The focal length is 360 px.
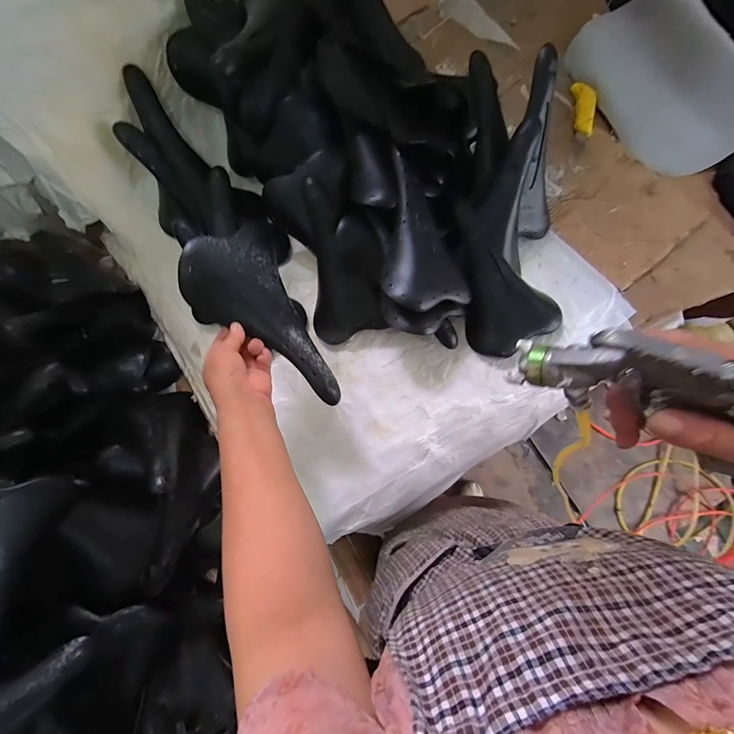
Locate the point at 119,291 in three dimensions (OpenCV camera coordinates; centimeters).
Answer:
(-44.7, -13.7, 64.9)

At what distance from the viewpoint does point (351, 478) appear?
57.6 cm

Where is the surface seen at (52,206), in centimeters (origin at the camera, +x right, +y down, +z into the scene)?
(-58.7, -29.9, 67.1)

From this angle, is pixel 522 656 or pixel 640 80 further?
pixel 640 80

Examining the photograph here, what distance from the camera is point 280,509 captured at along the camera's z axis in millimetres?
314

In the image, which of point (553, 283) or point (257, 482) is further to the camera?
point (553, 283)

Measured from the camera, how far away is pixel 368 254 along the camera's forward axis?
54.8cm

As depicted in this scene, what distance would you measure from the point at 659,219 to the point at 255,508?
73.8 centimetres

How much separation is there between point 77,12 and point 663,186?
941 millimetres

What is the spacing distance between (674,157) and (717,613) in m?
0.823

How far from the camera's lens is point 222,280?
0.427 meters

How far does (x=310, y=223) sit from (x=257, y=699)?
0.551 metres

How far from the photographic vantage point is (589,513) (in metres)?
1.199

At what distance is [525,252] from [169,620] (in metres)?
0.806

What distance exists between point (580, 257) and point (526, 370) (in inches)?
18.96

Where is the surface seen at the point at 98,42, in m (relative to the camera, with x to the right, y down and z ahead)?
(-0.404, -0.487, 0.540)

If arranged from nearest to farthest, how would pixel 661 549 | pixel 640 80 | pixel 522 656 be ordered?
pixel 522 656, pixel 661 549, pixel 640 80

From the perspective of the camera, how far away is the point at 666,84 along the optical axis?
65.6 centimetres

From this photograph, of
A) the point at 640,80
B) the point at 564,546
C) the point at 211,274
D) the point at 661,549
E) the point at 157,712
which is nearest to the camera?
the point at 661,549

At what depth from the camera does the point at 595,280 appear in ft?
1.966

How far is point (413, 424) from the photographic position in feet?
1.908

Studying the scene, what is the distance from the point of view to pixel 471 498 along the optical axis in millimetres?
814

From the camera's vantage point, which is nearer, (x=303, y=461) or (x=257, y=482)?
(x=257, y=482)
